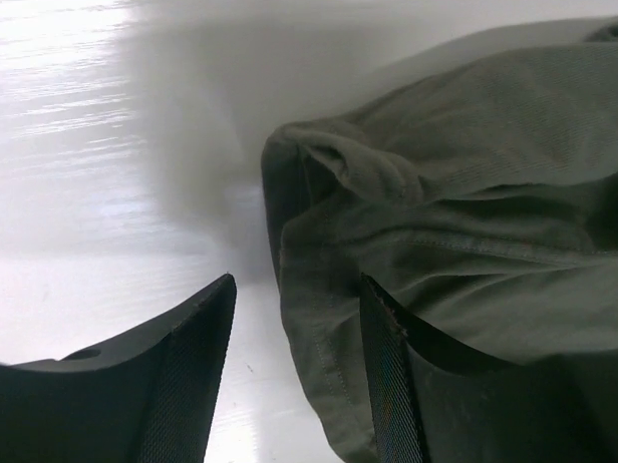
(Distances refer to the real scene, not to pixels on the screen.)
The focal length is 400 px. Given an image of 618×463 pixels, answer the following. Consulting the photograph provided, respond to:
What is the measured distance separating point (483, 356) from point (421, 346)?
12 millimetres

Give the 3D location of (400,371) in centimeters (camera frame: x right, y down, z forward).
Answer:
(1.8, 2.7, 7.5)

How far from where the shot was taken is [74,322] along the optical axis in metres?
0.17

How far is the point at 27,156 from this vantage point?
4.86 inches

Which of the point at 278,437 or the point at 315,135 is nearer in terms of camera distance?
the point at 315,135

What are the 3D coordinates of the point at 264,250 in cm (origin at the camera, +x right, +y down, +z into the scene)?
(-1.9, 0.8, 16.6)

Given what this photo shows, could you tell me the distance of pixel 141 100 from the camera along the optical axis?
0.12 meters

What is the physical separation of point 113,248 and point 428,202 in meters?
0.12

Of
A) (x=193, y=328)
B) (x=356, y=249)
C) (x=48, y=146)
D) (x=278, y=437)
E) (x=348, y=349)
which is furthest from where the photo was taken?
(x=278, y=437)

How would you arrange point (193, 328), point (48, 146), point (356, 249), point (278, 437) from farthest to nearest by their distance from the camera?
point (278, 437) > point (356, 249) > point (48, 146) > point (193, 328)

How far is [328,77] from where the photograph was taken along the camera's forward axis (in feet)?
0.42

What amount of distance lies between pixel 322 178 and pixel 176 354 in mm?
79

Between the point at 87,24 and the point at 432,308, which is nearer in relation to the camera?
the point at 87,24

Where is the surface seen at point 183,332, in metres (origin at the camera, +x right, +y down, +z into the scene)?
(-0.029, 0.023, 0.091)

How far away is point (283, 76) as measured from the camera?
0.13m

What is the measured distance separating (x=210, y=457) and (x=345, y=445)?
10.3 cm

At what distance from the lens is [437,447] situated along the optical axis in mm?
61

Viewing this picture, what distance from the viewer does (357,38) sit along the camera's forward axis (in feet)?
0.41

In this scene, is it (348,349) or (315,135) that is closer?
(315,135)

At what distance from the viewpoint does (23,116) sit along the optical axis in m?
0.12

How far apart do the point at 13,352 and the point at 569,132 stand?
9.14 inches

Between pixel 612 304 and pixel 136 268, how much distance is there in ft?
0.73

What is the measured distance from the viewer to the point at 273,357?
20.9 centimetres
